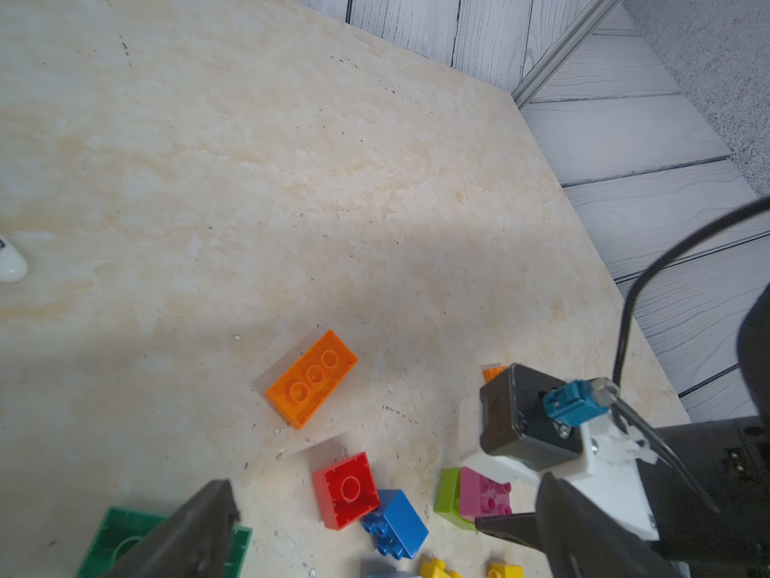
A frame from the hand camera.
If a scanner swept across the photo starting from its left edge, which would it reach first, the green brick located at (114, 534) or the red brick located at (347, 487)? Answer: the green brick
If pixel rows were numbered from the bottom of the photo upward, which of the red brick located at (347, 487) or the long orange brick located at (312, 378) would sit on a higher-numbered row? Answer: the long orange brick
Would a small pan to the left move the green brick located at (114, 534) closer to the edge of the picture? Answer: no
